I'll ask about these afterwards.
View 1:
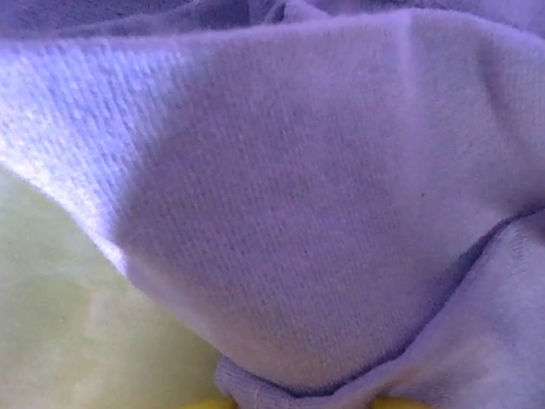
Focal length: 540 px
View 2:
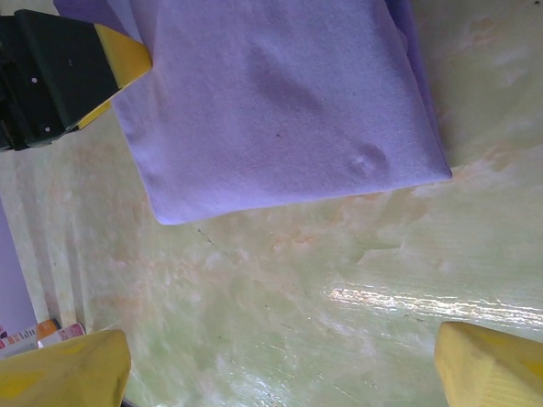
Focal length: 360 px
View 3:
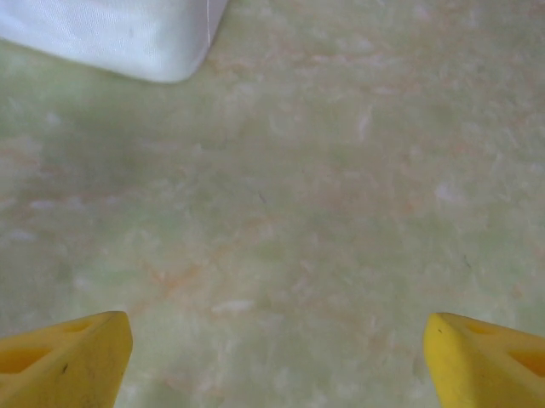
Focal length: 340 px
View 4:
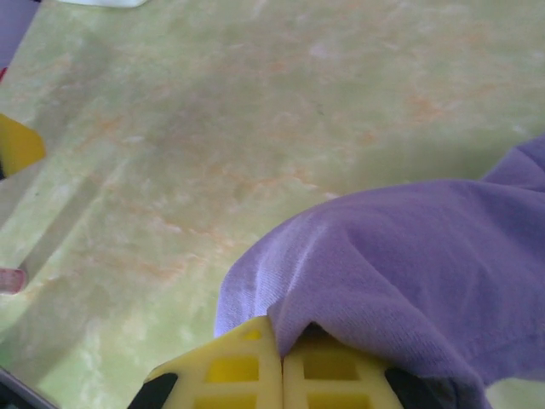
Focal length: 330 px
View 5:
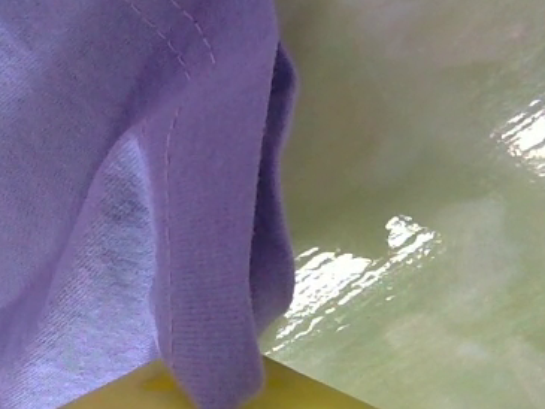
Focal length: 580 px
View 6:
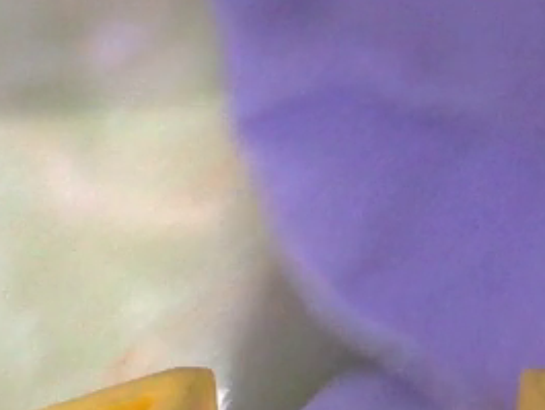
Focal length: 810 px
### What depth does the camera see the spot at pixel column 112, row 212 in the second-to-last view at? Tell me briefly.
Depth: 4.4 inches.

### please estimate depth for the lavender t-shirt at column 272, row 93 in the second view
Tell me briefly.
Approximately 6.8 inches.

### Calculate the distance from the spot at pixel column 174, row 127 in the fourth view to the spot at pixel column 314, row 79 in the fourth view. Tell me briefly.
approx 6.0 inches

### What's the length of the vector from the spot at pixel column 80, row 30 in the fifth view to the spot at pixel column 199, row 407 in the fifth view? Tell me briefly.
Best guess: 2.7 inches.

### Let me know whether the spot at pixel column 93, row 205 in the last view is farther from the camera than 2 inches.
Yes.

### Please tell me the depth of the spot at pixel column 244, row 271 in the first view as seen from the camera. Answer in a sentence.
It's 2.9 inches away.

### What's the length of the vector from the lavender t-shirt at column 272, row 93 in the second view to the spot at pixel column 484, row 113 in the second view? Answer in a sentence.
It comes to 3.6 inches.

